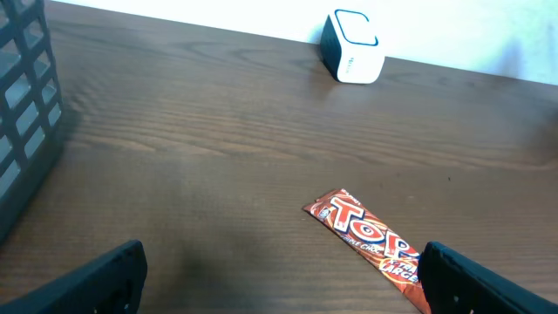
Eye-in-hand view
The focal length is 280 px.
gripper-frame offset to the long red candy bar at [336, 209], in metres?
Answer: Right by 0.055 m, down by 0.099 m, forward by 0.161 m
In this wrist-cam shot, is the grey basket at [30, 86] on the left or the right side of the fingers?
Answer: Left
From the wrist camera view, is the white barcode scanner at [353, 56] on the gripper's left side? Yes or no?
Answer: No
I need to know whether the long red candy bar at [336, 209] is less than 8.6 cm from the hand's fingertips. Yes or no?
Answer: No
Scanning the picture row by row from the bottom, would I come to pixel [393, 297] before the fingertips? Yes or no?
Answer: Yes
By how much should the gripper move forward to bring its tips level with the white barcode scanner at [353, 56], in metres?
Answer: Approx. 0.424 m
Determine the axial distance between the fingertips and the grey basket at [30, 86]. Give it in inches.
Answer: Approx. 4.9 in
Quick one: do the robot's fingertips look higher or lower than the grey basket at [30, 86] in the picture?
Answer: Lower
